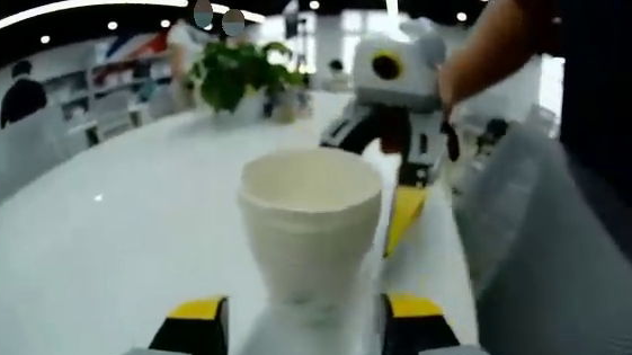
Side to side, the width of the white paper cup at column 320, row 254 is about 6.2 cm.
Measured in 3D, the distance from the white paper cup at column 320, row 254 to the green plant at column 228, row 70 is 64.3 cm.
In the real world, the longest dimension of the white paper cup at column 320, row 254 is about 9.1 cm.
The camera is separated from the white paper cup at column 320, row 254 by 10.4 cm.
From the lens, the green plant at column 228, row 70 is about 58.7 cm away.
